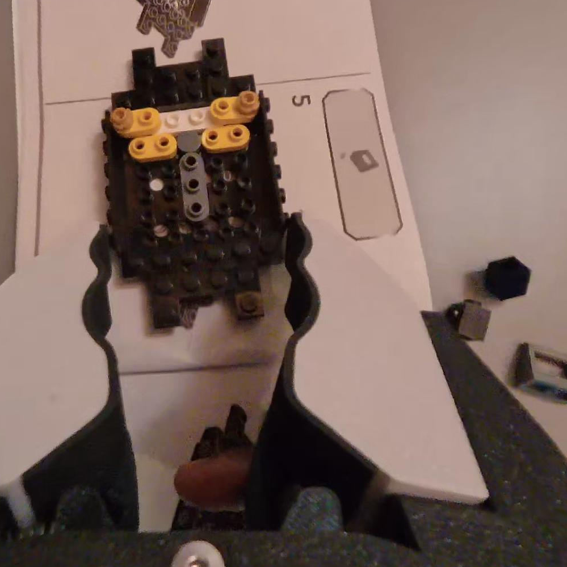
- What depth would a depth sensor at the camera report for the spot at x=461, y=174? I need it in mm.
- 163 millimeters
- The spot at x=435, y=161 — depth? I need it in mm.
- 162 millimeters
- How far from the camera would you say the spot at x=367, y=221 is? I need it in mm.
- 155 millimeters
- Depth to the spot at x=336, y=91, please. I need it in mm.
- 160 millimeters
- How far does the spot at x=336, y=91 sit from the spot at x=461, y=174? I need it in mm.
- 50 millimeters
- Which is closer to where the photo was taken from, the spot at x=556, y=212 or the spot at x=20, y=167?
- the spot at x=20, y=167
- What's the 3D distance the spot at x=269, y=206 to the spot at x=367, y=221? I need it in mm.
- 33 millimeters
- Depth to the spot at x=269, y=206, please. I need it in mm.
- 147 millimeters
